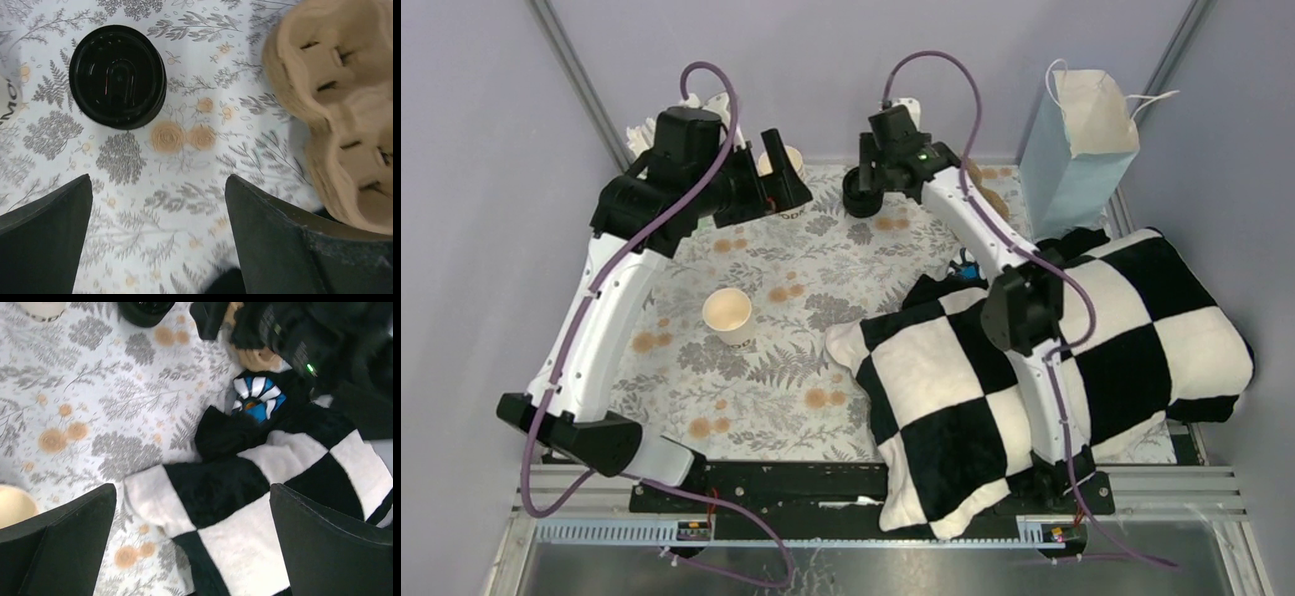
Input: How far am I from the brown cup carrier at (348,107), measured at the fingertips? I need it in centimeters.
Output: about 19.1 cm
